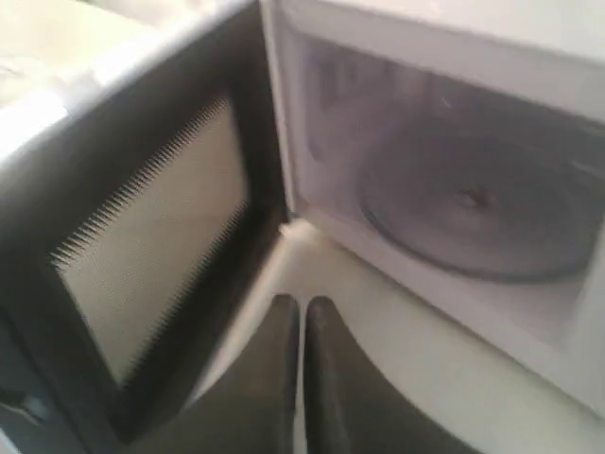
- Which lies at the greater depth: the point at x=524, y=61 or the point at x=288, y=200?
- the point at x=288, y=200
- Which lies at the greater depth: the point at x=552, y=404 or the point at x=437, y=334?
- the point at x=437, y=334
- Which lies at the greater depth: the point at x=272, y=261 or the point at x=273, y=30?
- the point at x=272, y=261
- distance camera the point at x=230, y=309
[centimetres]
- approx. 44.8 cm
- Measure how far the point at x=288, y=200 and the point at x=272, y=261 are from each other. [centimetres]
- approx. 7.7 cm
